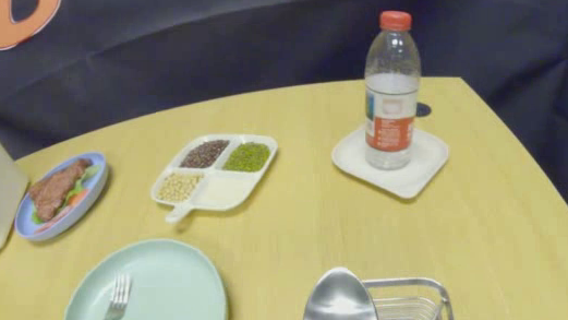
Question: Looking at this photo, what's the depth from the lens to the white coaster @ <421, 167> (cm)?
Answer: about 43.9 cm

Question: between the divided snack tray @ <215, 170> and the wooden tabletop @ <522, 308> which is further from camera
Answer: the divided snack tray

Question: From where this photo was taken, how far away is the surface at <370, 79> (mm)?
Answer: about 384 mm

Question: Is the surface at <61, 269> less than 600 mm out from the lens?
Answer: yes

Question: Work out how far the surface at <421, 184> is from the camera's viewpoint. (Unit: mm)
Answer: about 405 mm

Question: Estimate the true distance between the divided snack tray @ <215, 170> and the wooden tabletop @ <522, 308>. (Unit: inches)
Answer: about 16.8 in

